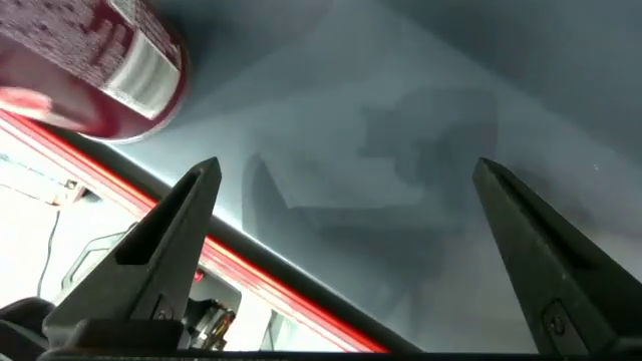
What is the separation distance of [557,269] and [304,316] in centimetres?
10.5

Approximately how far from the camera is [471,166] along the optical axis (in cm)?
15.8

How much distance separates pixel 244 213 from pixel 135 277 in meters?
0.077

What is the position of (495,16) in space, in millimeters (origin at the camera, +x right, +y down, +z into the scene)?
(87, -84, 166)

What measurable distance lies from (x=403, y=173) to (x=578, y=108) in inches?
3.76

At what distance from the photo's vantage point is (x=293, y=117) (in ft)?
0.510

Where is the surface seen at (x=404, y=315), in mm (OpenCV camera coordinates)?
(38, 60, 150)

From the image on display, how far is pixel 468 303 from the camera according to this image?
0.152 meters

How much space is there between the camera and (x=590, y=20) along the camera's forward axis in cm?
16.8

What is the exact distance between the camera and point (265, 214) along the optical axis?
0.150 meters

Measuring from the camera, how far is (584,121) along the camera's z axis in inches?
6.45

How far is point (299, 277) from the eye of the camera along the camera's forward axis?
0.150 m

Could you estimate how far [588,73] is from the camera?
0.545 ft

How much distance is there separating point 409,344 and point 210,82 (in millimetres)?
152

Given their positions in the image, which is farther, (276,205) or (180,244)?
(276,205)

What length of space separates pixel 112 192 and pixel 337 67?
0.120 meters

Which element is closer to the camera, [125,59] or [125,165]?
[125,59]

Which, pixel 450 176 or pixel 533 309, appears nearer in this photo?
pixel 533 309

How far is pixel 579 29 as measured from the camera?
0.550 feet

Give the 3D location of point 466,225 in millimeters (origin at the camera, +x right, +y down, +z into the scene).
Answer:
(68, 20, 155)

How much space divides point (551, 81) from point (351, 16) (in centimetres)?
10.5
